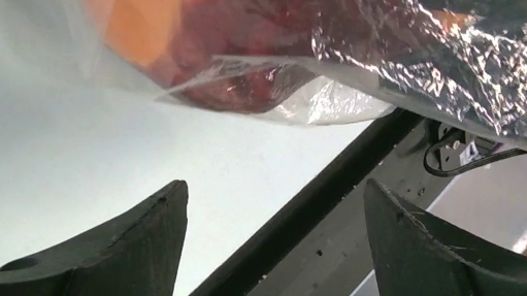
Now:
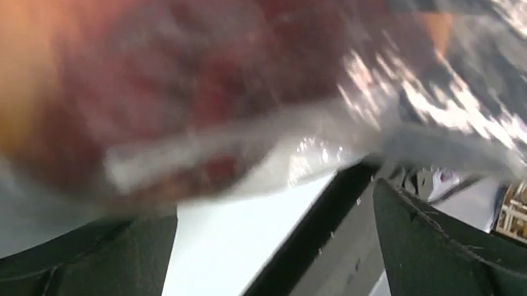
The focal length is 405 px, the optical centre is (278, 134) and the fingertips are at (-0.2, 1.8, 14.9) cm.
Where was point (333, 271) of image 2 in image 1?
[354, 219]
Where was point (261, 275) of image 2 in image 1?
[292, 202]
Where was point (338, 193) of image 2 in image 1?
[372, 142]
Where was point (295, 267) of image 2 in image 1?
[321, 206]
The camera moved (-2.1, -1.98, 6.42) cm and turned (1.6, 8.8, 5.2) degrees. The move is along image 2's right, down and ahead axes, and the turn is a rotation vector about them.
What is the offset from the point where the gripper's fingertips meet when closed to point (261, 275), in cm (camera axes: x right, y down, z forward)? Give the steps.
In image 1: (292, 202)
Lens distortion: small
With the camera's turn undone = (292, 202) rotated by (-1.6, -8.8, -5.2) degrees = (236, 215)
Shift in y = 215 - 275 = -60 px
Pixels from centre = 215 - 134 = 81 px
Depth = (focal length × move down - pixels from centre × move ahead) / shift = (405 × (-1.98) - 81 × 6.42) / (-60) = (-801.9 - 520.02) / (-60) = -1321.92 / (-60) = 22.0 cm
Right of the camera = (x - centre x) × depth / focal length = (261 - 278) × 22.0 / 405 = -0.9 cm
Down from the camera = (y - centre y) × depth / focal length = (275 - 134) × 22.0 / 405 = 7.7 cm
From the fingertips = (right, down, depth) - fingertips = (-0.9, 7.7, 22.0) - (-0.2, 1.8, 14.9) = (-0.7, 5.9, 7.1) cm
Would closing now pinch that exact spot? no
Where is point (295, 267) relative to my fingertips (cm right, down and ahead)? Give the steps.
In image 1: (321, 206)
Lens distortion: small
With the camera's turn undone = (321, 206) rotated by (-1.6, -8.8, -5.2) degrees = (266, 216)
Shift in y = 216 - 267 = -51 px
Pixels from centre = 216 - 134 = 82 px
Depth = (focal length × move down - pixels from centre × move ahead) / shift = (405 × (-1.98) - 82 × 6.42) / (-51) = (-801.9 - 526.44) / (-51) = -1328.34 / (-51) = 26.0 cm
Right of the camera = (x - centre x) × depth / focal length = (295 - 278) × 26.0 / 405 = 1.1 cm
Down from the camera = (y - centre y) × depth / focal length = (267 - 134) × 26.0 / 405 = 8.5 cm
From the fingertips = (right, down, depth) - fingertips = (1.1, 8.5, 26.0) - (-0.2, 1.8, 14.9) = (1.3, 6.7, 11.1) cm
Would closing now pinch that exact spot? no
